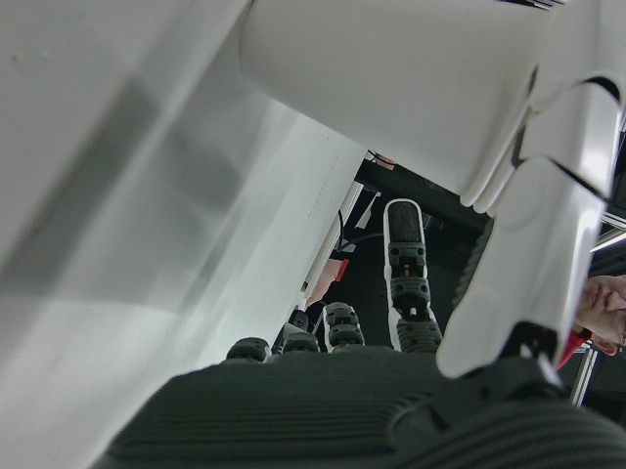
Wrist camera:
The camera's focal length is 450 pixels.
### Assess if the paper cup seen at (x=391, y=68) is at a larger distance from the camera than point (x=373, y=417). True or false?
True.

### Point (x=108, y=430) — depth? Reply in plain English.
I'd say 21.0 cm.

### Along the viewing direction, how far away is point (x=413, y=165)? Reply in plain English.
Somewhere near 17.7 cm.

